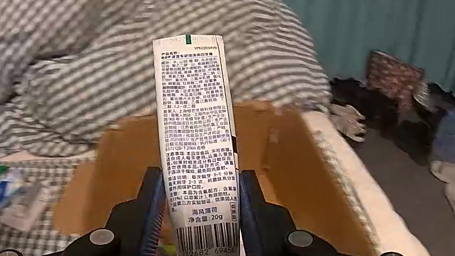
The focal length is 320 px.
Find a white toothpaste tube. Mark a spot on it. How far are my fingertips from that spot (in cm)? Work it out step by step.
Where the fingertips would meet: at (203, 182), depth ≈ 12.9 cm
White toothpaste tube: at (196, 127), depth ≈ 12.4 cm
Forward = object depth − fingertip depth = 12.4 − 12.9 = -0.5 cm
Right of the fingertips ≈ -0.3 cm
Down from the fingertips ≈ -2.4 cm
Total distance = √(forward² + right² + down²) = √((-0.5)² + (-0.3)² + (-2.4)²) = 2.5 cm
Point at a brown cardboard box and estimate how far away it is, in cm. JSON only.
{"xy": [276, 146], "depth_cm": 45.0}
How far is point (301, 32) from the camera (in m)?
0.720
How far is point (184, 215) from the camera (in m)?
0.113
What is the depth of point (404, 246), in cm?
34.3
